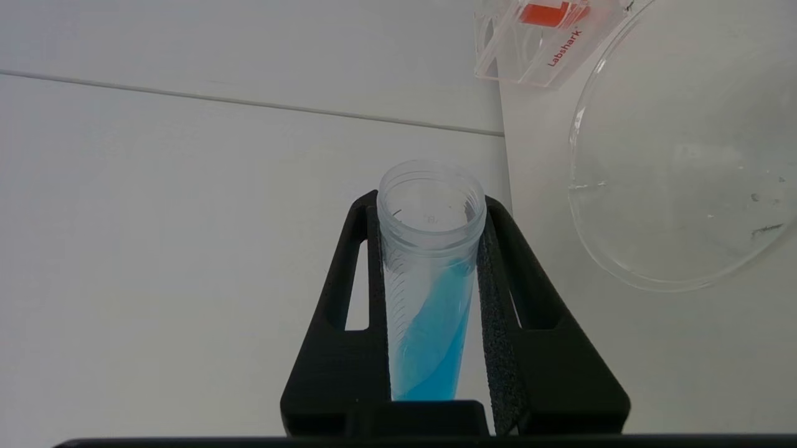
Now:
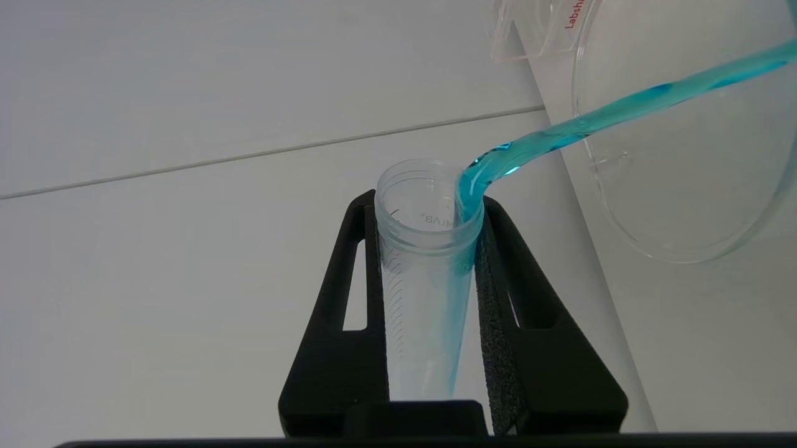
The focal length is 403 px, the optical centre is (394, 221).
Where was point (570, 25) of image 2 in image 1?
[552, 62]
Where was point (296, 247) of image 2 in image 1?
[223, 206]
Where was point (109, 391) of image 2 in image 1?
out of view
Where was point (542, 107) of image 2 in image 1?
[500, 133]
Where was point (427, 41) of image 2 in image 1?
[409, 36]
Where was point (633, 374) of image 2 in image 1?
hidden
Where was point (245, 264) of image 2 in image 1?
[160, 210]
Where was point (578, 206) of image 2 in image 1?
hidden
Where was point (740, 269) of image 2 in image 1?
[644, 319]
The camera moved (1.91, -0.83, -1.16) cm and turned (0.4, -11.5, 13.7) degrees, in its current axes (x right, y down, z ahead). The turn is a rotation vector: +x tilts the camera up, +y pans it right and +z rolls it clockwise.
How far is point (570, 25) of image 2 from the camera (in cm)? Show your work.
Match in image 1: (552, 62)
Lens distortion: small
Without the rotation = (552, 62) rotated by (-0.4, 11.5, -13.7) degrees = (605, 4)
Parallax in x = 605 - 570 = 35 px
Pixels from centre = 605 - 394 = 211 px
Depth = (focal length * move right - pixels from centre * move ahead) / parallax = (403 * 1.91 - 211 * (-1.16)) / 35 = (769.73 - (-244.76)) / 35 = 1014.49 / 35 = 29.0 cm
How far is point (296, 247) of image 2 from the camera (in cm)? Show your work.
Match in image 1: (223, 206)
Lens distortion: small
Without the rotation = (223, 206) rotated by (-0.4, 11.5, -13.7) degrees = (313, 239)
Parallax in x = 313 - 296 = 17 px
Pixels from centre = 313 - 394 = -81 px
Depth = (focal length * move right - pixels from centre * move ahead) / parallax = (403 * 1.91 - (-81) * (-1.16)) / 17 = (769.73 - 93.96) / 17 = 675.77 / 17 = 39.8 cm
